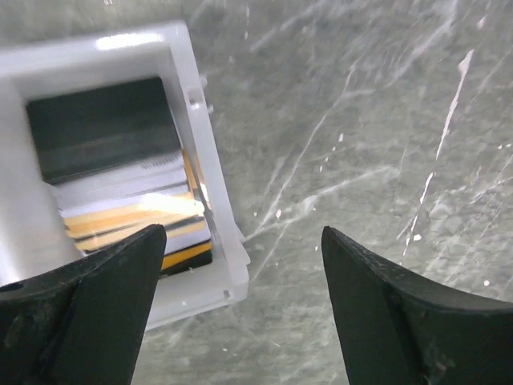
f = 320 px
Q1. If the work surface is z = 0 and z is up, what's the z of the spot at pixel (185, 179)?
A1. 2.0 centimeters

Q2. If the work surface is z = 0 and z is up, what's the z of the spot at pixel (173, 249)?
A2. 2.1 centimeters

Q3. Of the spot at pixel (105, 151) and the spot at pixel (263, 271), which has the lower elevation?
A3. the spot at pixel (263, 271)

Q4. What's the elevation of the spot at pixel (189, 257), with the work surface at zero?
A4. 1.9 centimeters

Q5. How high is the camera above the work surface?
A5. 24.5 centimeters

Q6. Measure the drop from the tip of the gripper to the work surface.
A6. 10.6 centimeters

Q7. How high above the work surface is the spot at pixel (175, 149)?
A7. 2.6 centimeters

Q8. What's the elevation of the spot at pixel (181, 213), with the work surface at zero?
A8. 2.1 centimeters

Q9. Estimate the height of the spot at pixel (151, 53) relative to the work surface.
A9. 7.8 centimeters

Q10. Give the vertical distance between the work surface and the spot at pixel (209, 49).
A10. 0.0 centimeters

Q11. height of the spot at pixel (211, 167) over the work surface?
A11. 7.9 centimeters

